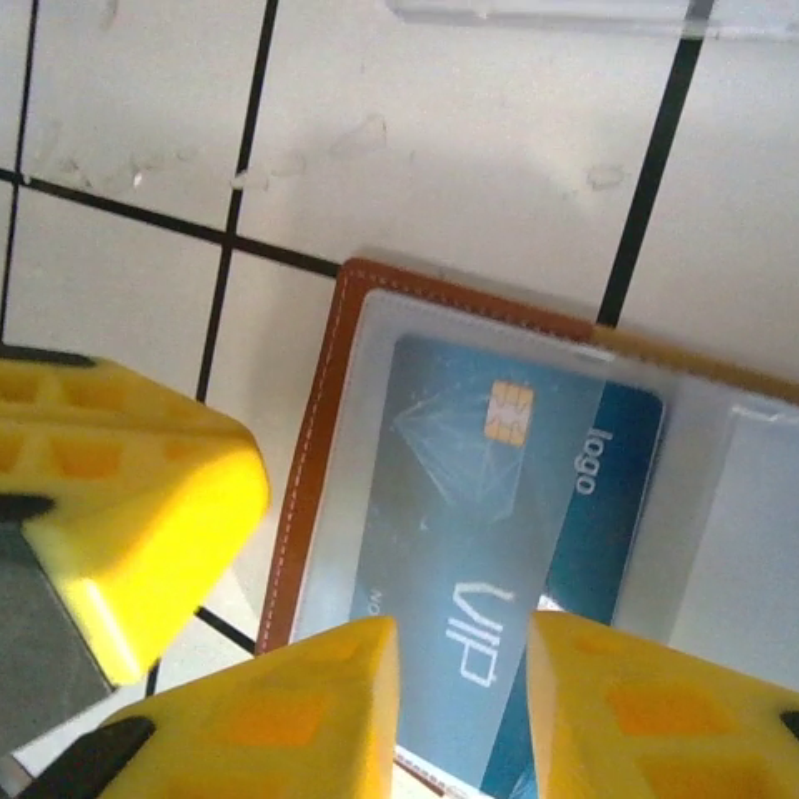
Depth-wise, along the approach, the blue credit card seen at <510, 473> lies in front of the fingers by 3.6 cm.
